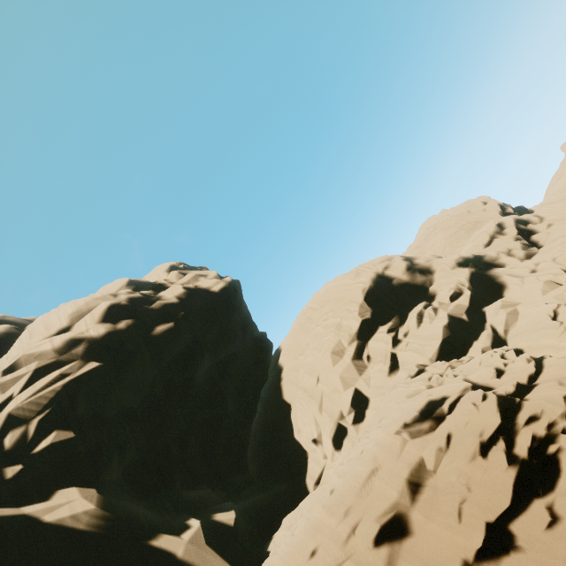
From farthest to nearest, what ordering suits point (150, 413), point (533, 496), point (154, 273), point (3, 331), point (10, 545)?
point (154, 273) > point (3, 331) > point (150, 413) > point (10, 545) > point (533, 496)

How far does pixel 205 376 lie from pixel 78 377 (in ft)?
34.3

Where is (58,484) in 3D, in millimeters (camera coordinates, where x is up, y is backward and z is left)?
(-10575, -14875, 11784)

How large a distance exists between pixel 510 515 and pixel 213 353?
24765 mm

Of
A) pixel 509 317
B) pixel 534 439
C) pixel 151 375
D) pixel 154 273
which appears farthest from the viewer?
pixel 154 273

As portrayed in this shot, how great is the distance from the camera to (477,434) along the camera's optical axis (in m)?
8.44

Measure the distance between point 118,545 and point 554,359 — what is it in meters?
19.6

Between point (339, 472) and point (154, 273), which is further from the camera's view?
point (154, 273)

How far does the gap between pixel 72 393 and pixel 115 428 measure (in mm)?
3663

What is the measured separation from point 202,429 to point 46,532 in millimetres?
10905

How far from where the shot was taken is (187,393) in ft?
79.4

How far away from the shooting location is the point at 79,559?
1201cm

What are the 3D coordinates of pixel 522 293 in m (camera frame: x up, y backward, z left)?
(-0.71, -19.89, -16.81)

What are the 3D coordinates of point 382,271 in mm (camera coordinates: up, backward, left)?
(959, -24547, -8630)

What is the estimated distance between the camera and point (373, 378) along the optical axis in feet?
54.2

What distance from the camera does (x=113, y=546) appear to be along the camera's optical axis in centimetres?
1247

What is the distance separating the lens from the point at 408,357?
16.0 metres

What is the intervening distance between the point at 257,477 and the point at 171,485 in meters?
5.42

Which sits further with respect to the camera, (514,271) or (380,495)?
(514,271)

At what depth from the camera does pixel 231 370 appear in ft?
95.7

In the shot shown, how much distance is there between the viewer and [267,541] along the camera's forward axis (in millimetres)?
14234

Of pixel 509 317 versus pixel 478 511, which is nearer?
pixel 478 511

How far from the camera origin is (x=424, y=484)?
888 centimetres
